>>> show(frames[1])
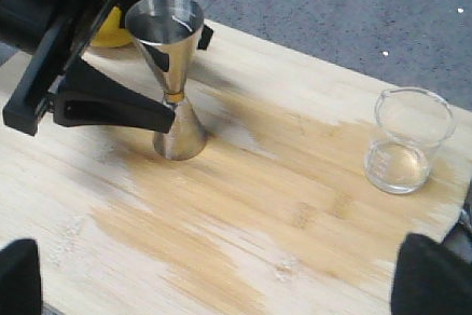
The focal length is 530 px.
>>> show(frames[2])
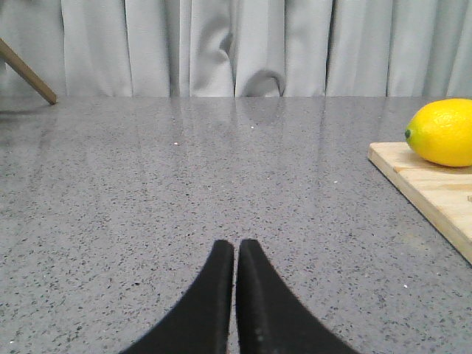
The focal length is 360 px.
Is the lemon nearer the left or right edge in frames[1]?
Left
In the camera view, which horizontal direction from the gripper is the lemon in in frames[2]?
Right
